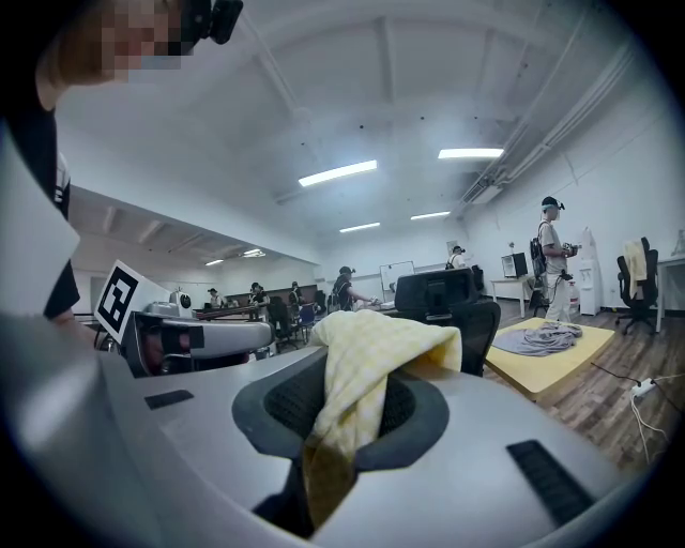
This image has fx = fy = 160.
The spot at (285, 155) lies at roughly 2729 millimeters from the camera.
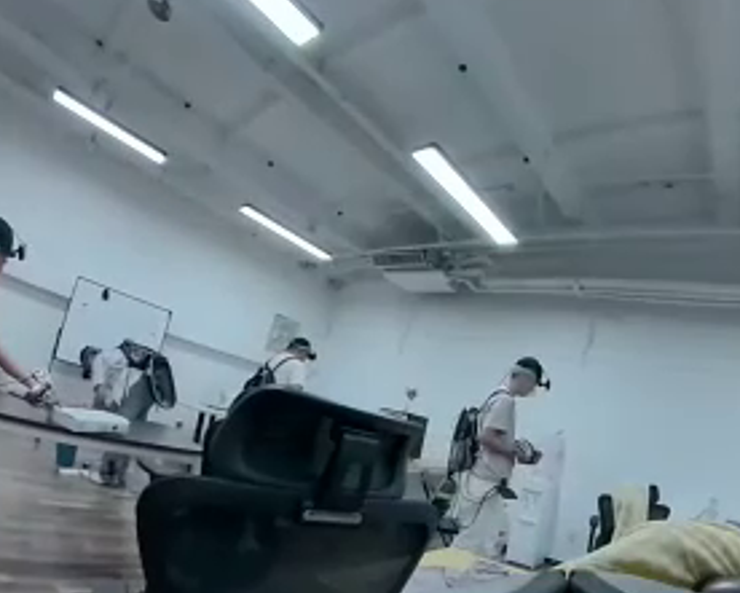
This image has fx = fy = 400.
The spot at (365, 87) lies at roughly 3790 millimeters from the camera.
